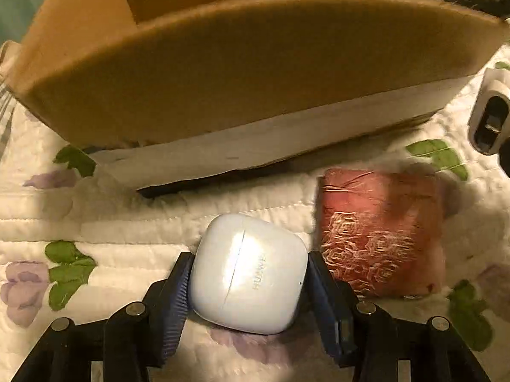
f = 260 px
Give a pixel on a white earbud case, and its distance along the optical axis in millimeters.
(249, 274), 94 millimeters
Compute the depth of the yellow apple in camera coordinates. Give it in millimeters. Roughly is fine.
I can't answer that: there isn't a yellow apple in the photo.
